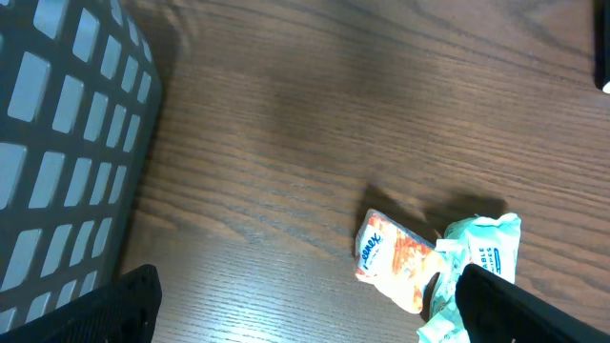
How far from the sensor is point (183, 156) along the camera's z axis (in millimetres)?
262

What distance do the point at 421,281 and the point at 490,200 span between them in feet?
0.34

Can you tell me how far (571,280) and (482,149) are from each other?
0.430 ft

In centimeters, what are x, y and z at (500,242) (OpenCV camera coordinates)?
(13.9, 5.1, 22.2)

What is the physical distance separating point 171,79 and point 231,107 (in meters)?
0.06

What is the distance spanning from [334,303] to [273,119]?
0.529 ft

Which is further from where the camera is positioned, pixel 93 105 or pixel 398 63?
pixel 398 63

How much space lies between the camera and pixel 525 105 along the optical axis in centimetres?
27.2

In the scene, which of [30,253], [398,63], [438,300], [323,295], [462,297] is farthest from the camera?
[398,63]

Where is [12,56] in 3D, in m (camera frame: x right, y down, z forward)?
(-0.107, -0.042, 0.111)

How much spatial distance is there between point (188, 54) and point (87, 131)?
0.440 feet

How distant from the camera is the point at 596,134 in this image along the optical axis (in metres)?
0.27

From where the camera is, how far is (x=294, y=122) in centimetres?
26.6

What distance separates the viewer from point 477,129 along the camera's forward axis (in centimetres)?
26.9

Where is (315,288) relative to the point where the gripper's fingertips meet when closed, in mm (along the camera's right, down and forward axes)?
(7, 61, 158)

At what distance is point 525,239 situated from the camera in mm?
260

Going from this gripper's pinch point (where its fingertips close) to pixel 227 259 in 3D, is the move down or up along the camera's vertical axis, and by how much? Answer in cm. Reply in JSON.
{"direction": "down", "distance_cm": 3.8}

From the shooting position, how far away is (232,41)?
10.74 inches

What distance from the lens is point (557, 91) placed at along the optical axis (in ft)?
0.90

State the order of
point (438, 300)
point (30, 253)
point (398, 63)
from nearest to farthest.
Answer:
1. point (30, 253)
2. point (438, 300)
3. point (398, 63)

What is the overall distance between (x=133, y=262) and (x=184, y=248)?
0.04m

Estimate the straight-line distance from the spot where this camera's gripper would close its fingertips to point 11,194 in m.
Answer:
0.13

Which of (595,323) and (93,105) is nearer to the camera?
(93,105)

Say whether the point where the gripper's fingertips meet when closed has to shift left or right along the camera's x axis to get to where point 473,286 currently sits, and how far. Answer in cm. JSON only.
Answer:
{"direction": "right", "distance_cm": 4.7}

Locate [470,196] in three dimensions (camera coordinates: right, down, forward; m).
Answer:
(0.138, 0.021, 0.262)

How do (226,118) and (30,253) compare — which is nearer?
(30,253)

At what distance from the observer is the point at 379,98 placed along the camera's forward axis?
27.0 cm
